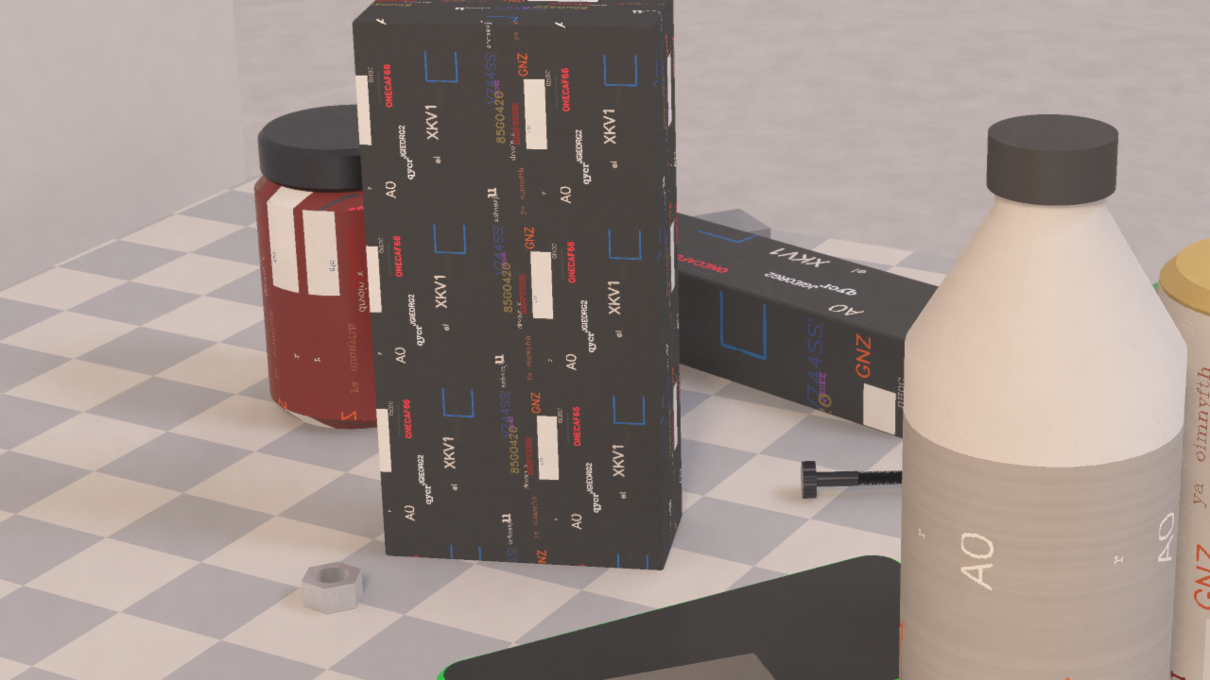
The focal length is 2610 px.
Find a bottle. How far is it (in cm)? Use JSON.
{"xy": [1042, 433], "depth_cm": 59.7}
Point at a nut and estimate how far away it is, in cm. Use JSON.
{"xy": [332, 587], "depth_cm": 76.5}
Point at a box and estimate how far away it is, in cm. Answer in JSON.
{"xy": [523, 277], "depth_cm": 76.2}
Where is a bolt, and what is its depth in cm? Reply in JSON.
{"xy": [842, 479], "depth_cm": 83.2}
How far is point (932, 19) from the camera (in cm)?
402.2
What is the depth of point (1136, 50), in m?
3.819
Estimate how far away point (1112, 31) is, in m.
3.924
